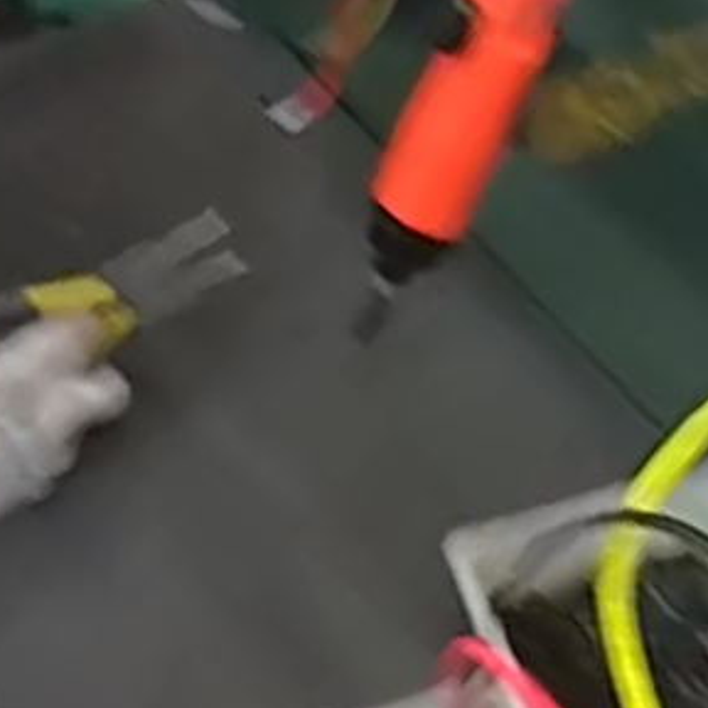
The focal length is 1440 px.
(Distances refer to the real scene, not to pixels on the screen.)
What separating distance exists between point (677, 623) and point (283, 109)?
409mm

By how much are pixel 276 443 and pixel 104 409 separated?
90 millimetres

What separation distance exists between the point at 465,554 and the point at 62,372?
0.20m

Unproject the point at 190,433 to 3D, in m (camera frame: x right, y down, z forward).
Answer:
(-0.080, 0.040, 0.710)

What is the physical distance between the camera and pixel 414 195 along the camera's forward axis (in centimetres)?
68.4

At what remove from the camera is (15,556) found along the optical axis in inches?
26.64

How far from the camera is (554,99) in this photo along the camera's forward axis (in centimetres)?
93.8

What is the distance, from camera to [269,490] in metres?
0.71

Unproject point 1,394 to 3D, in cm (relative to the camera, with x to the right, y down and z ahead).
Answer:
(-15.5, 1.8, 63.9)

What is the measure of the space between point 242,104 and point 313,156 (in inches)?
2.02

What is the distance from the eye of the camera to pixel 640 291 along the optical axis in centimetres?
71.9

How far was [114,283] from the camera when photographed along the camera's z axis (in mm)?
682

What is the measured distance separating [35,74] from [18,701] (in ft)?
1.44

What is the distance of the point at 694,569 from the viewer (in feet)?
2.10

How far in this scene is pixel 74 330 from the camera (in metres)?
0.66

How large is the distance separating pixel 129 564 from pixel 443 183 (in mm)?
234

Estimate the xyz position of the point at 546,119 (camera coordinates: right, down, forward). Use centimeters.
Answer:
(12.4, -15.0, 93.6)

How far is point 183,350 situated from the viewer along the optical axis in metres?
0.72
